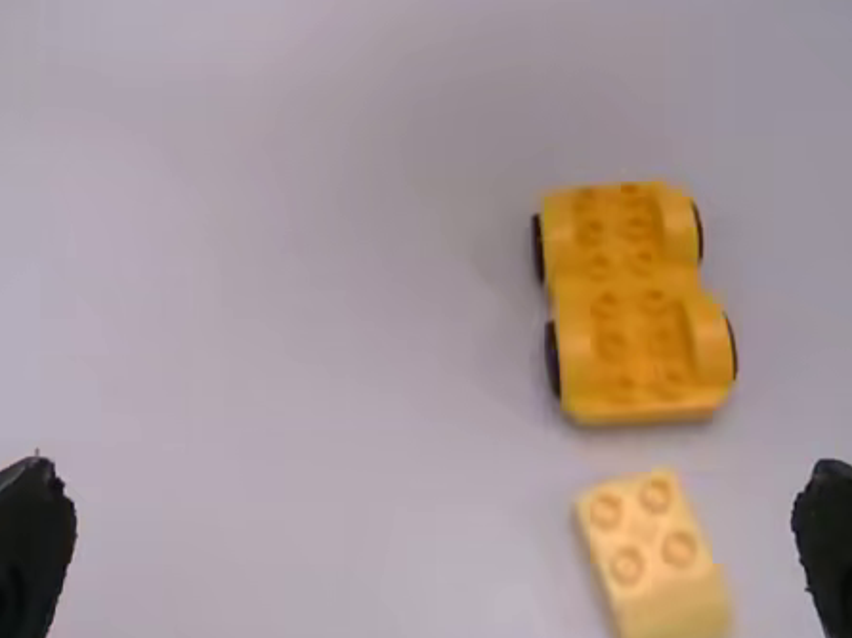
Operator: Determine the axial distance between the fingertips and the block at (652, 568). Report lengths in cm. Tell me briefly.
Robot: About 7.7 cm, forward only.
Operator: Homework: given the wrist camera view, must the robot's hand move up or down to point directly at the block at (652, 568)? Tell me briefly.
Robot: Needs to go down.
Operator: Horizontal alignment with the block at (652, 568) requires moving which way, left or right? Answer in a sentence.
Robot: I'm going with right.
